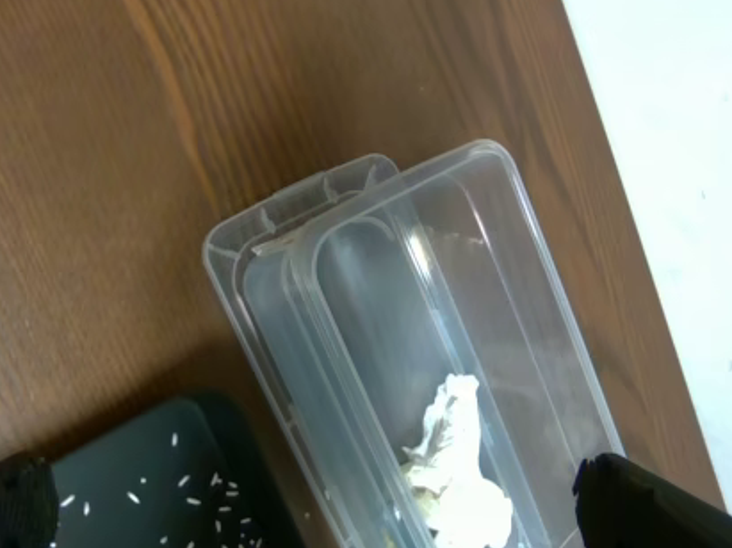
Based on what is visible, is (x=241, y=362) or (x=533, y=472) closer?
(x=241, y=362)

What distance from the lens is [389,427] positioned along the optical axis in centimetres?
36.4

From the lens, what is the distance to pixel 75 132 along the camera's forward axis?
28.1cm

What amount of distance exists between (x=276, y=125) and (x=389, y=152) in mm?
82

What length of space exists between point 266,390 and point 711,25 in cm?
40.0

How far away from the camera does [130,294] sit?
0.291 meters

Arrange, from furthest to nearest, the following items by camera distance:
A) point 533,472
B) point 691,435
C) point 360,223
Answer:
point 691,435
point 533,472
point 360,223

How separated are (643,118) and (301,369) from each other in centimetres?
36.5

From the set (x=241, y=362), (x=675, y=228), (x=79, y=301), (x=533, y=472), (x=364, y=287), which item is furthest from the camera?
(x=675, y=228)

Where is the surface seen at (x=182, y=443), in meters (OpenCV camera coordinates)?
(-0.097, 0.090, 0.296)

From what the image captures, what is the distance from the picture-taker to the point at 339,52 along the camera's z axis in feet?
1.224

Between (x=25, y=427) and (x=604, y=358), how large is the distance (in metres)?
0.431

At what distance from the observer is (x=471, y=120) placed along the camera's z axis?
0.433 m

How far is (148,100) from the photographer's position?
0.303 meters

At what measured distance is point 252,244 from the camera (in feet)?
1.068

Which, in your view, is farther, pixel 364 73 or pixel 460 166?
pixel 364 73

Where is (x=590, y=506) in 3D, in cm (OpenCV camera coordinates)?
(3.6, 3.7, 9.5)

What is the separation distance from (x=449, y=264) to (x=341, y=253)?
0.069 m

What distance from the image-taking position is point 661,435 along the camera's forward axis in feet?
1.749

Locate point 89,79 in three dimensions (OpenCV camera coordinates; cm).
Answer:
(-14.2, -10.0, 28.6)

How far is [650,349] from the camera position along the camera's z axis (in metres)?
0.534

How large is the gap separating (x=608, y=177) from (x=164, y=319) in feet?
1.302

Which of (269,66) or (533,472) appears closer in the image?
(269,66)
